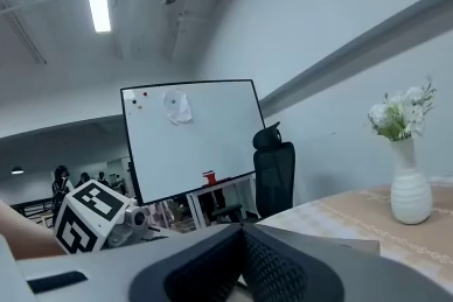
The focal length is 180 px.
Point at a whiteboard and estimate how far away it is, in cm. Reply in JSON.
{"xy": [172, 155], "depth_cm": 127.2}
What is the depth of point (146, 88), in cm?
125.2
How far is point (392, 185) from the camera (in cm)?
34.9
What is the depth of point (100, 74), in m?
2.522
